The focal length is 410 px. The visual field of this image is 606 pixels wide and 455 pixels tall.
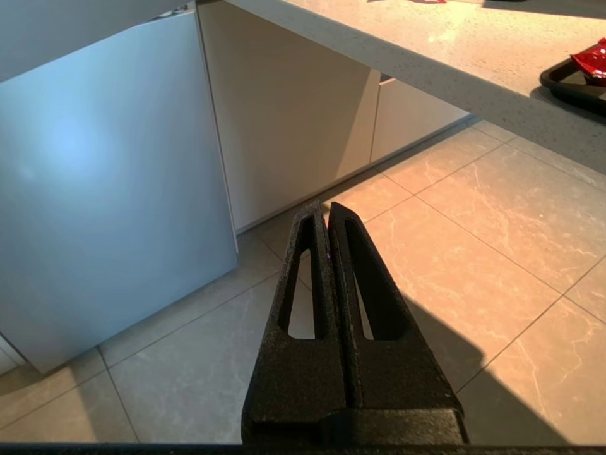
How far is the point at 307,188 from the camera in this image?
1.426 metres

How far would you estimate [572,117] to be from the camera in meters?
0.382

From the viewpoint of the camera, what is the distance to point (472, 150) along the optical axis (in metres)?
1.797

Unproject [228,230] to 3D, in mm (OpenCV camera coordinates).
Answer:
(-218, 8, 1203)

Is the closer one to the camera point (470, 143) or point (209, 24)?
point (209, 24)

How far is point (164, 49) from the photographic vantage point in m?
0.802

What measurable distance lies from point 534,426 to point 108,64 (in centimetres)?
124.6

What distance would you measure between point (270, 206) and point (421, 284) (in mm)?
542

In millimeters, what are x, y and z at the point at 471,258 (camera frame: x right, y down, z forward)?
(554, 101, 1373)

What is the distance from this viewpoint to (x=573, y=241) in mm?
1423

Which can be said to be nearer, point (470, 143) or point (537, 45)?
point (537, 45)

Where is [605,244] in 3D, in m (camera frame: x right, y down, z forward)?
(1.026, 0.057, 1.423)

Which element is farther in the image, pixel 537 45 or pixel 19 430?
pixel 19 430

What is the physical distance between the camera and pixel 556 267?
4.428 feet

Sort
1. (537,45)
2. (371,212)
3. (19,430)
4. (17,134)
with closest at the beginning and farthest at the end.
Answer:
(537,45) → (17,134) → (19,430) → (371,212)

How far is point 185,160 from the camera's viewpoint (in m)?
0.974

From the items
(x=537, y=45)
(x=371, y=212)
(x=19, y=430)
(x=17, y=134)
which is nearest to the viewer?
(x=537, y=45)

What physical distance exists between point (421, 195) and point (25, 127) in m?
1.294

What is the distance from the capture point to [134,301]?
1.125 m

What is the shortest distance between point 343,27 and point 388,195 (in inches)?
42.72

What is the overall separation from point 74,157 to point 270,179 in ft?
1.969

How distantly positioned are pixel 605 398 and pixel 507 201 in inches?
28.42

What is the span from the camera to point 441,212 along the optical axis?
5.034 ft
